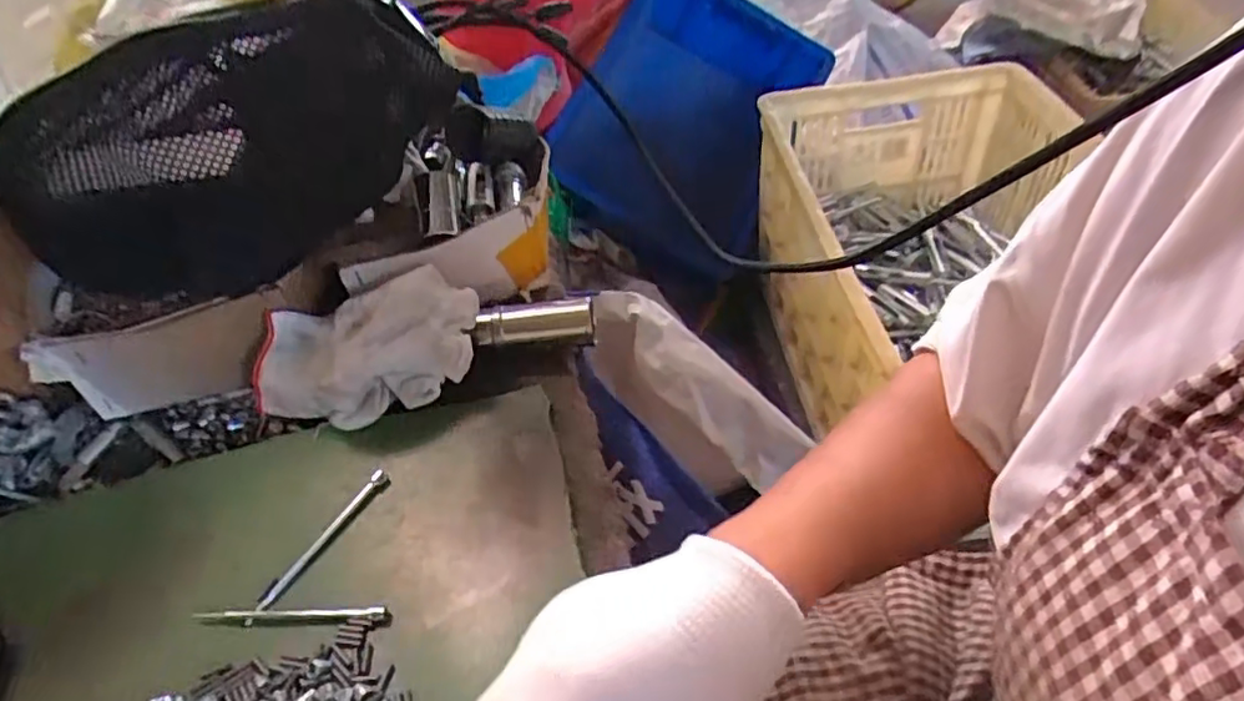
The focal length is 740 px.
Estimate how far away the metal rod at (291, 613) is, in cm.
33.6
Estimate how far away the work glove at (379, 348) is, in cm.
41.0
